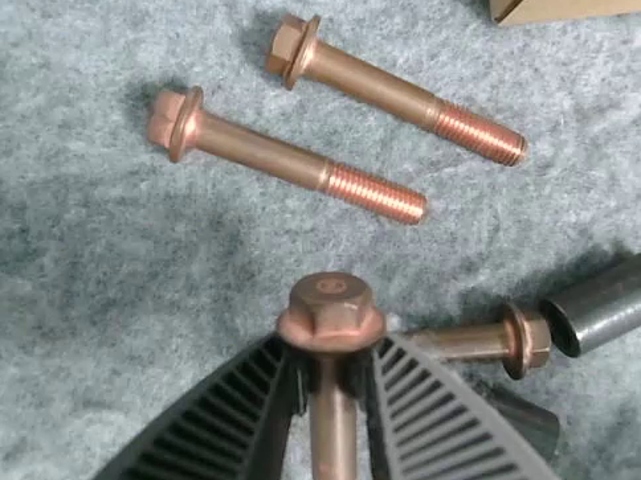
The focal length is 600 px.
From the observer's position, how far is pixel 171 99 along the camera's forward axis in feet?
0.488

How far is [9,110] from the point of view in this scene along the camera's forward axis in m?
0.159

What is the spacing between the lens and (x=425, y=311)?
0.541ft

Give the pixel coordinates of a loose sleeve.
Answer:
[612,303]

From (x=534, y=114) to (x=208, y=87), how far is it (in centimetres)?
9.3

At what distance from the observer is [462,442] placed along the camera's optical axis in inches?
3.44

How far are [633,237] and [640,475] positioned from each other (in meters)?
0.068

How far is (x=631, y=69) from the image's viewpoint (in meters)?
0.178

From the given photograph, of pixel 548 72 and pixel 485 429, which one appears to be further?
pixel 548 72

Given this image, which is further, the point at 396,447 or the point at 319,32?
the point at 319,32

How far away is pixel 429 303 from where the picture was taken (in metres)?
0.165

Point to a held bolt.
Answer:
[331,318]

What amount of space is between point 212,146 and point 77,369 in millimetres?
67

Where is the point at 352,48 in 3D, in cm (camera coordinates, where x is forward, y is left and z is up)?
(17.0, -0.9, 5.4)

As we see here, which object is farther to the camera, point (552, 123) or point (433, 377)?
point (552, 123)

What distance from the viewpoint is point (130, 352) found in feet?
0.512

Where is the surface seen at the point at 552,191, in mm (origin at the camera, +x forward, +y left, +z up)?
(172, -67, 14)

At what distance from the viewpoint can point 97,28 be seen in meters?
0.163

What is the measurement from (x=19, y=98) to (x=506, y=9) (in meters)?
0.132
